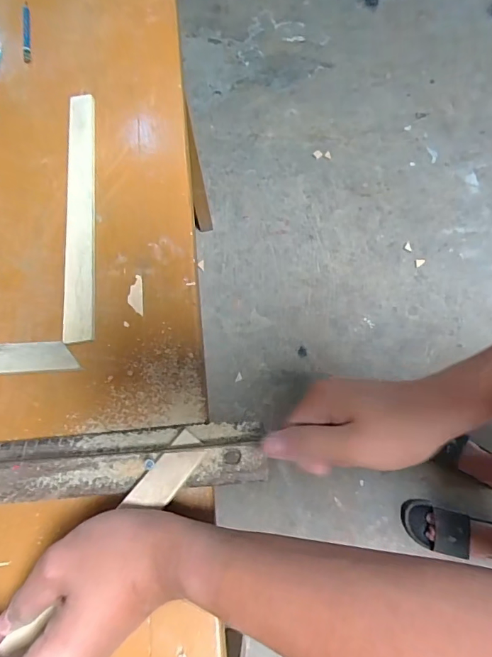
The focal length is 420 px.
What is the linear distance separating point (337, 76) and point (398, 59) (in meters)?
0.246

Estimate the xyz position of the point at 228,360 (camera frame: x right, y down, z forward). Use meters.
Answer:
(-0.049, 0.090, 1.186)

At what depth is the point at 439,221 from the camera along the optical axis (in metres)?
1.323

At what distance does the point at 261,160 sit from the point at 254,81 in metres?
0.340

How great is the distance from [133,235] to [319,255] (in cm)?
94.6

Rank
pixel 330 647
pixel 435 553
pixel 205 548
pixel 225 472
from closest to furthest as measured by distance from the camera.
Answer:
pixel 330 647, pixel 205 548, pixel 225 472, pixel 435 553

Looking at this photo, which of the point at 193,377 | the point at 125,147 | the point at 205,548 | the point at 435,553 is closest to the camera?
the point at 205,548

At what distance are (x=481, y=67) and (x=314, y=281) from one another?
3.384ft

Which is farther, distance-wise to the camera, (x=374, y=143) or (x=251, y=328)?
(x=374, y=143)

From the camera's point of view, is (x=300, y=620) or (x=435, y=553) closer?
(x=300, y=620)

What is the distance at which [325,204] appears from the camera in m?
1.370

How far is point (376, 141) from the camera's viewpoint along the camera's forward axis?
1440mm

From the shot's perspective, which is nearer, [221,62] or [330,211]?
[330,211]

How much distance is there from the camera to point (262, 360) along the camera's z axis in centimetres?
119.7

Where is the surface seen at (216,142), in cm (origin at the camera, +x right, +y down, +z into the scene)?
(-10.0, -63.4, 144.3)

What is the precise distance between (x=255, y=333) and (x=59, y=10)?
2.777 feet

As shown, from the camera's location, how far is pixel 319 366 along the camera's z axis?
1191mm

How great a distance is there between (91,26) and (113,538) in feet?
1.902

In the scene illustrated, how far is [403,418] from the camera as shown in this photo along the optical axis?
0.296 metres

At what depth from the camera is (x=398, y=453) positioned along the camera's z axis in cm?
29.3

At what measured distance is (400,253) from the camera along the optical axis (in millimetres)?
1287

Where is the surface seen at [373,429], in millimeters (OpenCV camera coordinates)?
(88, 70, 294)

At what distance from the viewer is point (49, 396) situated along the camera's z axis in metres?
0.374
